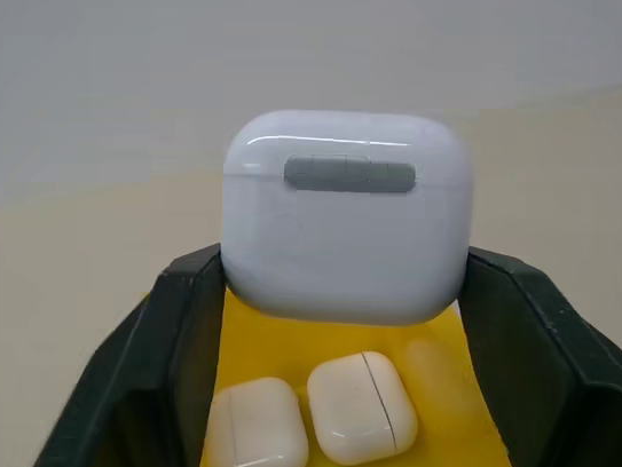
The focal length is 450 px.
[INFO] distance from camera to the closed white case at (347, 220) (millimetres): 85
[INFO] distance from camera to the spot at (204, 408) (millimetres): 75
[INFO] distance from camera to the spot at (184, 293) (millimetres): 73
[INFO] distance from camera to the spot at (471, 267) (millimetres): 90
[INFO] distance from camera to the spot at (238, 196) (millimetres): 85
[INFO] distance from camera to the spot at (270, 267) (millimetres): 87
